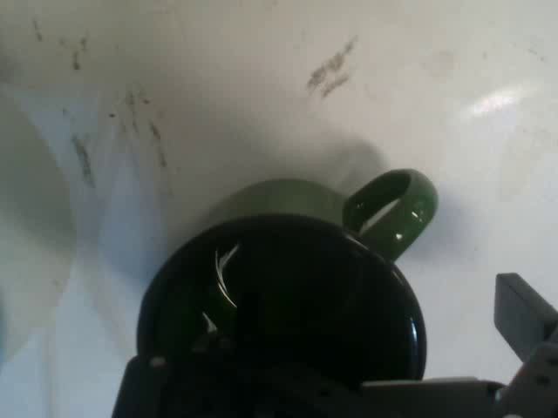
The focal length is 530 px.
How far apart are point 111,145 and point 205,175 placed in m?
0.043

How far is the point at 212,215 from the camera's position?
242mm

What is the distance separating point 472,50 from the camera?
0.219m

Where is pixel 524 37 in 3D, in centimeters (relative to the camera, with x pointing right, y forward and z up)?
(10.0, 21.7, 7.0)

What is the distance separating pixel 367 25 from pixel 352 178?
0.064 m

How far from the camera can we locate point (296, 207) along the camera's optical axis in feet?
0.789

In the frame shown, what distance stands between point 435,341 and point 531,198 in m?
0.083

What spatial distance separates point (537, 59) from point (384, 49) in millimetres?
63

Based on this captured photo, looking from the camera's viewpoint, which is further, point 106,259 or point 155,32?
point 106,259

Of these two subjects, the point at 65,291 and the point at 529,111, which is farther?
the point at 65,291

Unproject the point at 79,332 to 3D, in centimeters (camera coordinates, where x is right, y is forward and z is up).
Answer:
(-9.8, 26.1, -6.1)

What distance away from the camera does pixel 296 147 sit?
23.2 cm

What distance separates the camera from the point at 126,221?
0.244m

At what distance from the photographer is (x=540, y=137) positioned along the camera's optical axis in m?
0.230

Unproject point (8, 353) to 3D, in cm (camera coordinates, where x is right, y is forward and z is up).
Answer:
(-13.5, 26.5, -7.2)

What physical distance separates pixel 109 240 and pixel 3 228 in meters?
0.048

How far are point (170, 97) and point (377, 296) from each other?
0.120m

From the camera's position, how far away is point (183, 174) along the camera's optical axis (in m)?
0.236

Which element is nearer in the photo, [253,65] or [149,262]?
[253,65]

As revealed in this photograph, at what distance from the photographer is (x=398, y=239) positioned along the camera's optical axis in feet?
0.587

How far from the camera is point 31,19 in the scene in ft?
0.712
